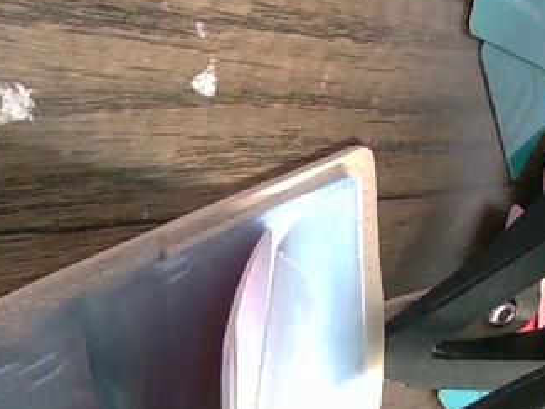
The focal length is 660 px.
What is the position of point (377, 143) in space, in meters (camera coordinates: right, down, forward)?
(0.023, -0.013, 0.148)

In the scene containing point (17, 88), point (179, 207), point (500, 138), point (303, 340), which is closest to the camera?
point (17, 88)

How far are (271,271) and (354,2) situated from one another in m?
0.054

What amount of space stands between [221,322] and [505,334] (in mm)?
97

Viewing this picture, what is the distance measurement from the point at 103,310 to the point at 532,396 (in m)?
0.083

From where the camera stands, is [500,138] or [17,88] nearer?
[17,88]

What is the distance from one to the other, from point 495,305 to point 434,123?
46 millimetres

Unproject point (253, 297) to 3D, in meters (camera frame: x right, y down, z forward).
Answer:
(-0.004, 0.017, 0.119)

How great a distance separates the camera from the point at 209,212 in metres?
0.111

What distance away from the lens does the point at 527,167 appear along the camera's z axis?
21.7 centimetres

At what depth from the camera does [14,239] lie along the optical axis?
0.278 feet

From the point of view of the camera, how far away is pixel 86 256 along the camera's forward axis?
9.4cm

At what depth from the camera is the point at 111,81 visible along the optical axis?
93mm

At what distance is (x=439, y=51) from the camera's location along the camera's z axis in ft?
0.526

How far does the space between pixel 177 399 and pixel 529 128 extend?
149 mm

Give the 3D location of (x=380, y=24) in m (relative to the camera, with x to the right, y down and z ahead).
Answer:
(0.022, -0.036, 0.140)

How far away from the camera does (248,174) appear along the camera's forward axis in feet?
0.386

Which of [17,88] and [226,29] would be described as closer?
[17,88]

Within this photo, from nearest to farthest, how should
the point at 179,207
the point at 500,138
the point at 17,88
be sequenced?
the point at 17,88 → the point at 179,207 → the point at 500,138

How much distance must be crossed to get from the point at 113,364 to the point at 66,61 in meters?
0.045

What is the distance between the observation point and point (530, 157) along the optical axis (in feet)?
0.713

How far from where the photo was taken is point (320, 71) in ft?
0.419

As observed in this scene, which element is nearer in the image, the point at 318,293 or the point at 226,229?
the point at 226,229
